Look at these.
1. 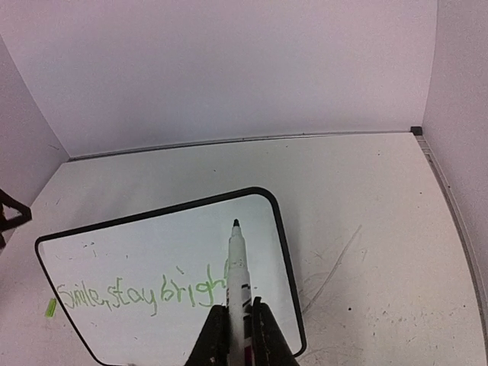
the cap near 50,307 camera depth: 39.7 cm
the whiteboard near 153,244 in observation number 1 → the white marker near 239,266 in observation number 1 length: 15.3 cm
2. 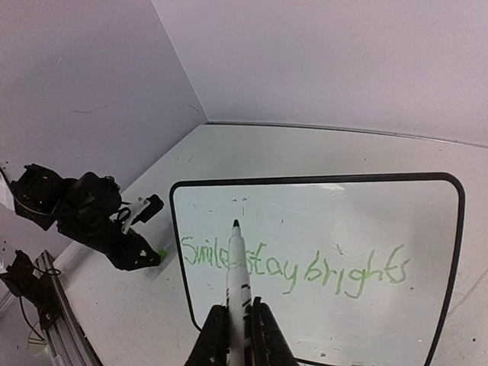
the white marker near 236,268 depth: 10.7 cm
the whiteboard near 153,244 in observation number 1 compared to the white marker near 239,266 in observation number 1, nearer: the white marker
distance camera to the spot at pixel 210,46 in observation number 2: 74.7 cm
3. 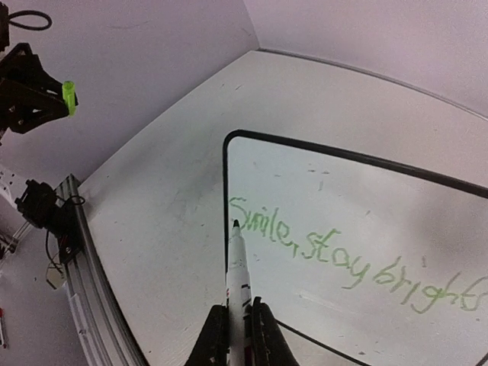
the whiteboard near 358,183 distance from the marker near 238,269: 10.7 cm
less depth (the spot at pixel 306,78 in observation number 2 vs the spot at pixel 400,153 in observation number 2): the spot at pixel 400,153 in observation number 2
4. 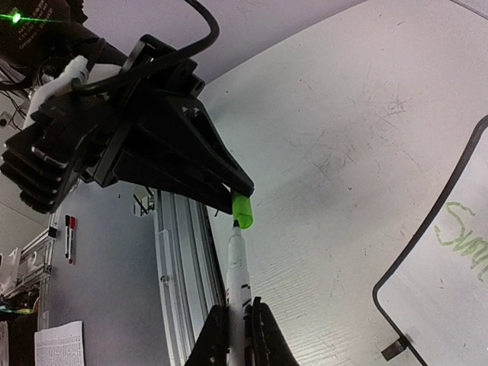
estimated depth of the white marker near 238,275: 10.1 cm
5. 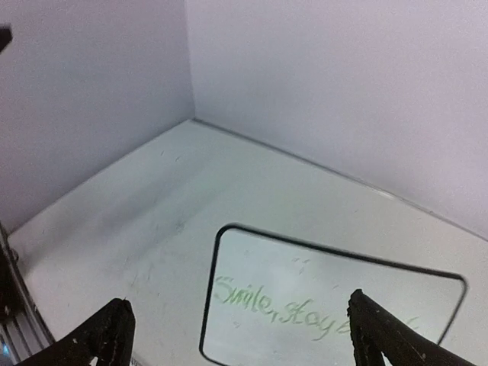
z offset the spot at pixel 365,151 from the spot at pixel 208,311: 32.3 cm
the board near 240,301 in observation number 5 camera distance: 28.2 cm
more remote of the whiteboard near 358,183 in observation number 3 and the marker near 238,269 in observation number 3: the whiteboard
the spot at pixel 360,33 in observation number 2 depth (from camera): 44.9 cm
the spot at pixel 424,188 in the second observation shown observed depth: 16.3 cm
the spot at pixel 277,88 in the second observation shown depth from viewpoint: 71.0 cm
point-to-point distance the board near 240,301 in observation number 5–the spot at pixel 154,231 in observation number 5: 30.1 cm
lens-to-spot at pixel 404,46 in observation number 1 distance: 41.6 cm
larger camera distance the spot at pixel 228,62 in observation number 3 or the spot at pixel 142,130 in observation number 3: the spot at pixel 228,62 in observation number 3
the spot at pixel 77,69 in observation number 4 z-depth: 8.3 cm
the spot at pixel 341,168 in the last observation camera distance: 69.8 cm
